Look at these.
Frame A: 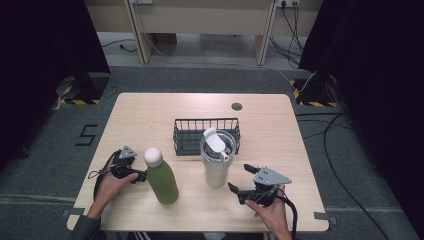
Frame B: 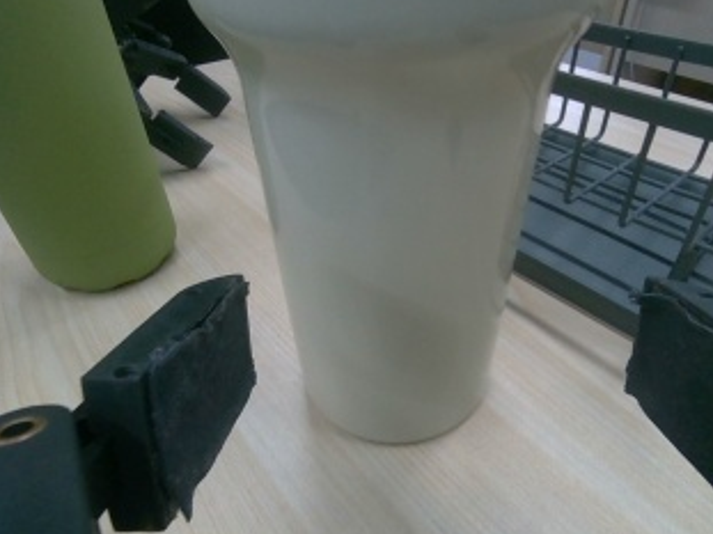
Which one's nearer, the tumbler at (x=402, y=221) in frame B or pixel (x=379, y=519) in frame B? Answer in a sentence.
Of the tumbler at (x=402, y=221) in frame B and pixel (x=379, y=519) in frame B, the lower depth value goes to the tumbler at (x=402, y=221) in frame B.
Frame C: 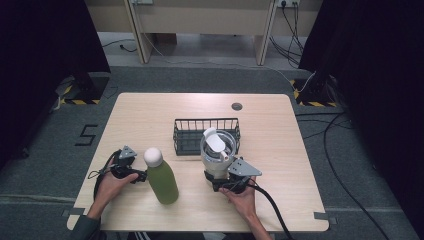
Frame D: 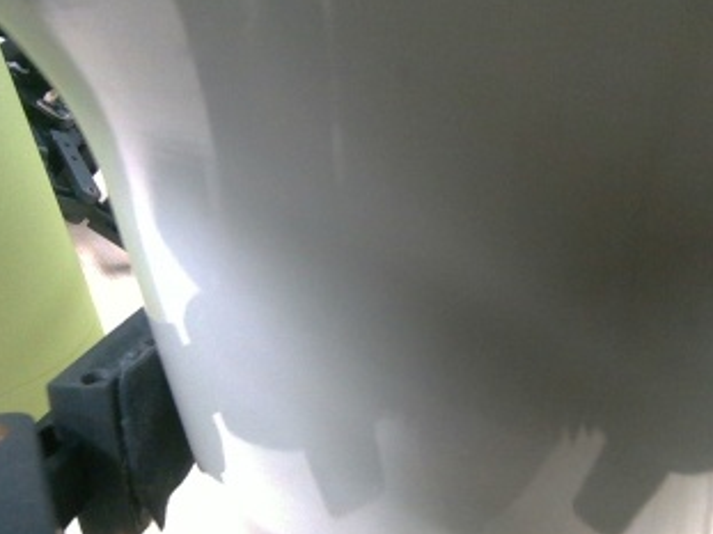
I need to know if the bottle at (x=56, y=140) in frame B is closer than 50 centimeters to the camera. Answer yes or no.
yes
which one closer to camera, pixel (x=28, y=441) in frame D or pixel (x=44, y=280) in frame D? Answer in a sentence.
Comparing pixel (x=28, y=441) in frame D and pixel (x=44, y=280) in frame D, the smaller distance from the camera belongs to pixel (x=28, y=441) in frame D.
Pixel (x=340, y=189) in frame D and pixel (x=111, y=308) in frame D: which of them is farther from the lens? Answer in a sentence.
Of pixel (x=340, y=189) in frame D and pixel (x=111, y=308) in frame D, the more remote from the camera is pixel (x=111, y=308) in frame D.
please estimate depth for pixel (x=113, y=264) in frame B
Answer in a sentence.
Pixel (x=113, y=264) in frame B has a depth from the camera of 24.8 centimeters.
